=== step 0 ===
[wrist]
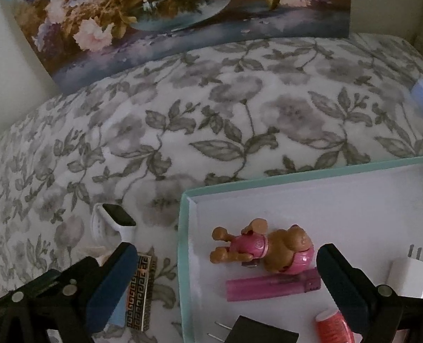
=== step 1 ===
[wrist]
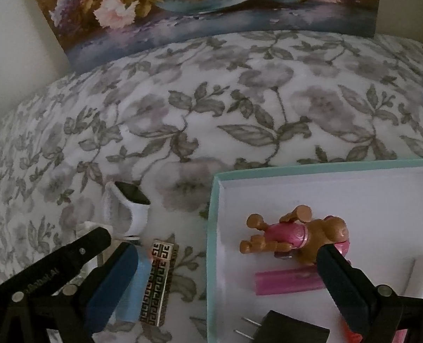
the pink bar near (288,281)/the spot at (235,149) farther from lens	the spot at (235,149)
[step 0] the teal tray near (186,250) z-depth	0.173 metres
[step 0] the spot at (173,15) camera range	0.273 metres
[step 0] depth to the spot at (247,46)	0.299 metres
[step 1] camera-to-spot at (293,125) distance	0.205 metres
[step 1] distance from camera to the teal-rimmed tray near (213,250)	0.152 metres
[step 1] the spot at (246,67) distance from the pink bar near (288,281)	0.249 metres
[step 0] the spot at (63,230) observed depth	0.238 metres
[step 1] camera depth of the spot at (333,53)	0.241 metres
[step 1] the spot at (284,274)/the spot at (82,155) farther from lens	the spot at (82,155)
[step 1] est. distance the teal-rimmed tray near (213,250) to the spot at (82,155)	0.222 metres
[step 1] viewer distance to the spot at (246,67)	0.256 metres
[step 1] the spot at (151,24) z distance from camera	0.292 metres
